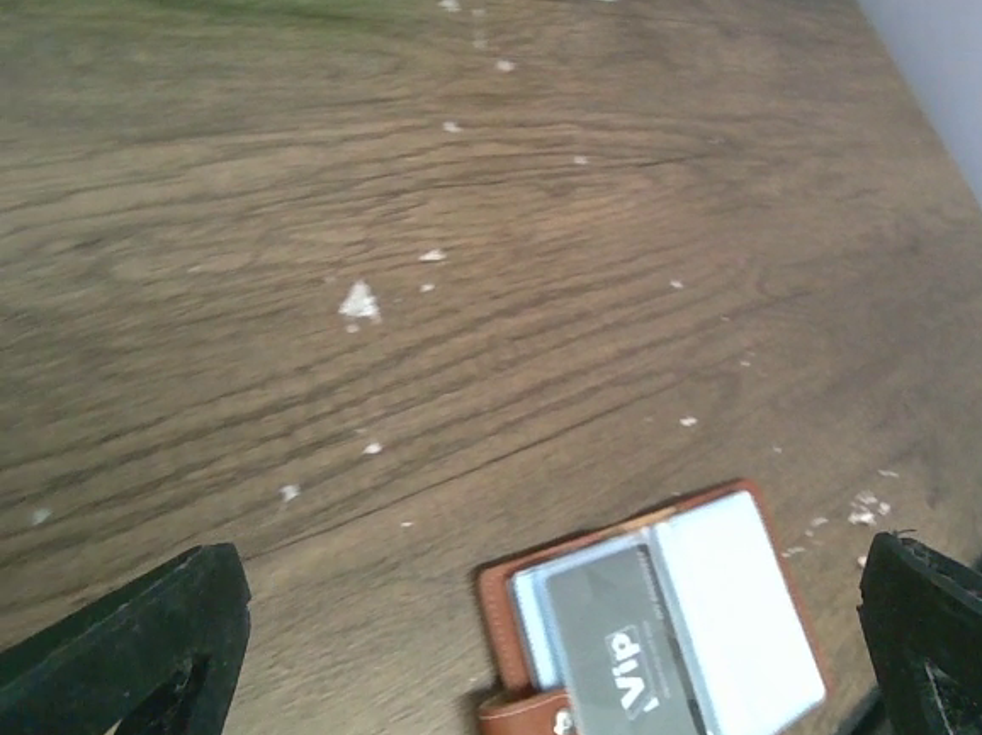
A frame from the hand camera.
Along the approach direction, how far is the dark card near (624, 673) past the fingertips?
10.2 cm
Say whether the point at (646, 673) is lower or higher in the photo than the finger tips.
lower
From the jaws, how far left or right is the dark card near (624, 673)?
2.7 cm to the right
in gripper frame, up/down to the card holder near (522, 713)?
13.6 cm down
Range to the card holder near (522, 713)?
22.1 cm
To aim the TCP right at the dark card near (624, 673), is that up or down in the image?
down
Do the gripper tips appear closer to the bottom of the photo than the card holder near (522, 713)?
no
